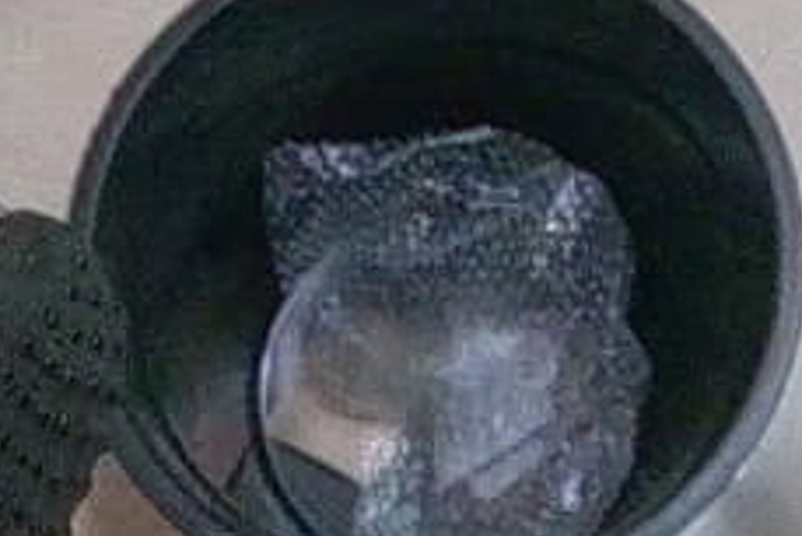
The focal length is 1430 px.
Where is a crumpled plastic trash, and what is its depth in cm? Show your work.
Location: (457, 355)
Edges: (260, 353), (646, 353)
Size in pixels = 646 - 260 = 386 px
Physical size ≈ 18.5 cm
Depth = focal length × physical size / size in pixels = 1430 × 18.5 / 386 = 68.5 cm
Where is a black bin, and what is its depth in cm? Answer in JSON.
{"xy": [733, 197], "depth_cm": 51.5}
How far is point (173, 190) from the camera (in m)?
0.558
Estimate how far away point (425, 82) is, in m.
0.599
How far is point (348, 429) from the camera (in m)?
0.677
